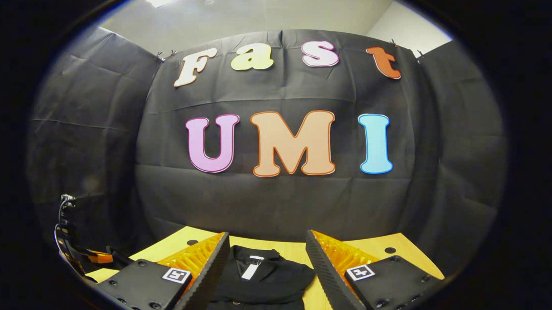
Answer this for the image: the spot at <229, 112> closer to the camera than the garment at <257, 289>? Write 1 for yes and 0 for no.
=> 0
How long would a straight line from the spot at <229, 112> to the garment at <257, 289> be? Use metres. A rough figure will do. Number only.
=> 0.81
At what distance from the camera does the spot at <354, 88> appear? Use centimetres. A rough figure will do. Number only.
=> 67
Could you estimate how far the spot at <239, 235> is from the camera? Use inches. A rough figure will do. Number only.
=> 28
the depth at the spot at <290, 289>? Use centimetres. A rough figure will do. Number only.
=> 32
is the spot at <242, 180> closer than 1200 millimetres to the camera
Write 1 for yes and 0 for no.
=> 1
